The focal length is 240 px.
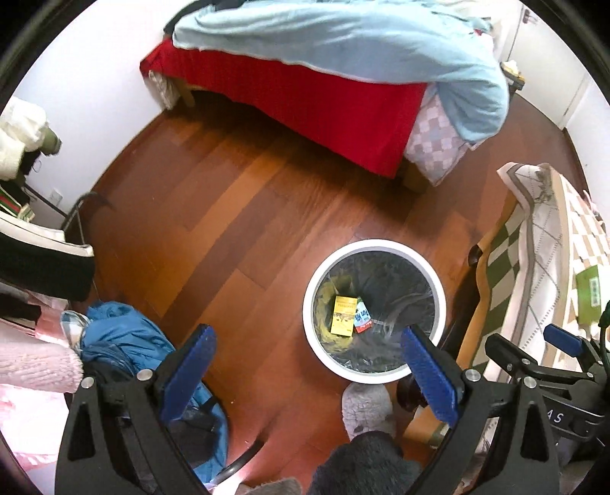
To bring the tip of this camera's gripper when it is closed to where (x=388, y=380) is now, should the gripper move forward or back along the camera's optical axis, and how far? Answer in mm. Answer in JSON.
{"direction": "forward", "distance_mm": 195}

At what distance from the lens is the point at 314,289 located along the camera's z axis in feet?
1.262

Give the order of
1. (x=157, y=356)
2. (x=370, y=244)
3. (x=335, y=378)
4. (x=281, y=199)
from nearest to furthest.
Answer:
1. (x=370, y=244)
2. (x=157, y=356)
3. (x=335, y=378)
4. (x=281, y=199)

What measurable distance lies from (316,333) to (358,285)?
0.204 m

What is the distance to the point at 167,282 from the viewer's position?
2.307 ft

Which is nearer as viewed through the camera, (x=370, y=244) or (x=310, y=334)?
(x=310, y=334)

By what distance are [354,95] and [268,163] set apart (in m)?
0.448

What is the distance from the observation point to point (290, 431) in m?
0.527

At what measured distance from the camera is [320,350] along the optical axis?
0.350 m

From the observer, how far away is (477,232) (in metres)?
0.675

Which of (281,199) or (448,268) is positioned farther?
(281,199)

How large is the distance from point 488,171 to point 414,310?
84.0 centimetres

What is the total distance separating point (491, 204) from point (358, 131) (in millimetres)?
628

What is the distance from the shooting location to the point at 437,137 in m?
0.430

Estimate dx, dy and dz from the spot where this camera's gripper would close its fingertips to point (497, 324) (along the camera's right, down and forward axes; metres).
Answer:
(0.337, 0.081, 0.172)

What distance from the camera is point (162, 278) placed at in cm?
70.9

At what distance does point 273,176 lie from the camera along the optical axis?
80.9 cm

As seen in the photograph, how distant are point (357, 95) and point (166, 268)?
2.638 feet

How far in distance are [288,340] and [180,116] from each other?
133.7 cm

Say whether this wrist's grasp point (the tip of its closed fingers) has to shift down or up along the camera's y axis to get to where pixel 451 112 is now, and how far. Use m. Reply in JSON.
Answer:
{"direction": "up", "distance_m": 0.347}

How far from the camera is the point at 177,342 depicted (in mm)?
632

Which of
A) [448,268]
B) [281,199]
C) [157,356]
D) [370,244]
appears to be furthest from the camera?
[281,199]

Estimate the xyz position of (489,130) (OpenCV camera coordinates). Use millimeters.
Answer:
(376, -267, 317)

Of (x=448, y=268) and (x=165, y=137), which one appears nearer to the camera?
(x=448, y=268)

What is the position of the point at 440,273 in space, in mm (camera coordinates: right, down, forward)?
(411, 45, 641)

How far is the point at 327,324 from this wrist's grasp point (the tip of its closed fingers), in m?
0.451

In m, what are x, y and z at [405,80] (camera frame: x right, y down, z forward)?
(0.206, -0.377, 0.356)
